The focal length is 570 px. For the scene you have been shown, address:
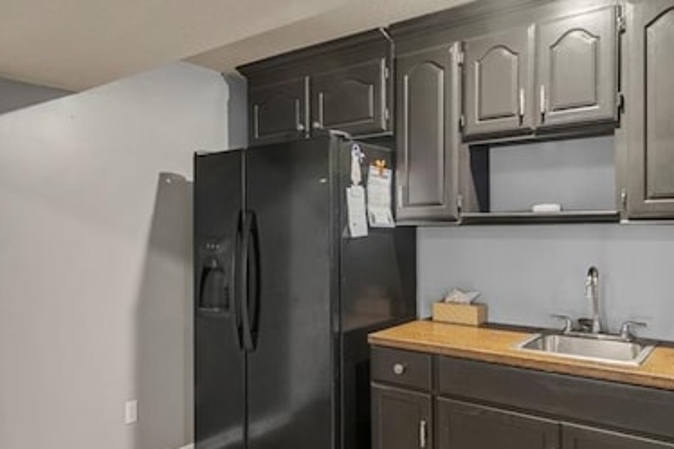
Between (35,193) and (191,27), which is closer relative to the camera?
(191,27)

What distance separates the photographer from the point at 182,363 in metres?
3.34

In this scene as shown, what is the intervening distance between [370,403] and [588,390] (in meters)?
0.96

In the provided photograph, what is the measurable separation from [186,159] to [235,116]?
0.52 m

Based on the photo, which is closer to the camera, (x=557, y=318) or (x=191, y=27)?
(x=191, y=27)

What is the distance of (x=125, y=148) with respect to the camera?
3020 mm

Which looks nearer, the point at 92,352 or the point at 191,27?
the point at 191,27

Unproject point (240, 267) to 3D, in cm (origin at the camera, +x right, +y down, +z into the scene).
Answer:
(-49, 22, 281)

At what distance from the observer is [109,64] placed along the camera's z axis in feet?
7.62

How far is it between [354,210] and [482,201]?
667 mm

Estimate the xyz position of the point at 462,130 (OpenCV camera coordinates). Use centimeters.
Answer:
(56, -43, 277)

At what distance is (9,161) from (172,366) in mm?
1496

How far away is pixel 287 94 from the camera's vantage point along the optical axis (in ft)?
10.8

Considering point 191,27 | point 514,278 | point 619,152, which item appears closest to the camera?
point 191,27

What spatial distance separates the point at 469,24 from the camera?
9.00ft

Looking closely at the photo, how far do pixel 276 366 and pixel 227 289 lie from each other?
0.47 meters

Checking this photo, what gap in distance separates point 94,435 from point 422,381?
5.63 ft

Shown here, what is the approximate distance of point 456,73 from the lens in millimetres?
2772

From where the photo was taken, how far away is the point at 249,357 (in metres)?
2.81

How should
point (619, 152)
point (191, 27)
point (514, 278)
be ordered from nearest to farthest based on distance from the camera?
point (191, 27) < point (619, 152) < point (514, 278)

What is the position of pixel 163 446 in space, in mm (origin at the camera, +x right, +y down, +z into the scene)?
(-1021, 1301, 3210)

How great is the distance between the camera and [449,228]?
10.3ft

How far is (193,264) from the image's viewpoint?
3.08 m
